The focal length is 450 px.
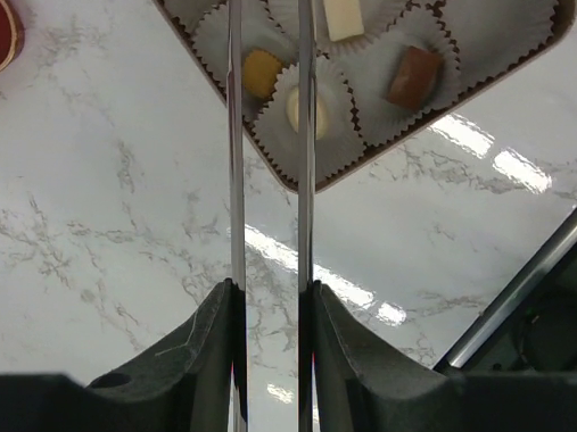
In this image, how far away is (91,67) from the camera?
0.316 m

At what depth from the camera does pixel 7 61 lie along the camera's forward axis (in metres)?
0.299

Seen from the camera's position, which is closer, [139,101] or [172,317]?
[139,101]

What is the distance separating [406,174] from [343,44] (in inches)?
3.96

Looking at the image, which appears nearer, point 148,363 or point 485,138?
point 148,363

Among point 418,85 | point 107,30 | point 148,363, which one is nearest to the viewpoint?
point 148,363

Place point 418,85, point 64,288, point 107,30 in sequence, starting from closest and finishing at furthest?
point 418,85, point 107,30, point 64,288

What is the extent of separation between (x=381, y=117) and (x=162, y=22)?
0.162 meters

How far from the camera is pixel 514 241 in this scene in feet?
1.084

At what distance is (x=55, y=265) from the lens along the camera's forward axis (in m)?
0.368

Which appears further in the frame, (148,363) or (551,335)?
(551,335)

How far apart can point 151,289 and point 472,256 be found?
0.257 metres

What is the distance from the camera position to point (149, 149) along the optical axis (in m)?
0.331

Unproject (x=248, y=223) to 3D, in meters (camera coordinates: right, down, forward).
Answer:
(-0.031, 0.006, 0.342)

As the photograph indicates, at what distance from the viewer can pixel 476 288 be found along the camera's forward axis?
1.128 ft

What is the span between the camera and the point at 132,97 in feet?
1.050

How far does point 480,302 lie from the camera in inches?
13.69

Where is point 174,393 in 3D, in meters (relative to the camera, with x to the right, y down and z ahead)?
(-0.016, 0.025, 0.060)

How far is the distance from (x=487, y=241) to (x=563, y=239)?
0.054 meters

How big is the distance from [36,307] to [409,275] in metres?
0.320

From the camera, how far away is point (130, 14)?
11.92 inches

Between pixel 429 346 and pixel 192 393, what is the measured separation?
13.14 inches

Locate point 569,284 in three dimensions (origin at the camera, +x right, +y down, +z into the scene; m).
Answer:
(0.207, 0.051, 0.328)
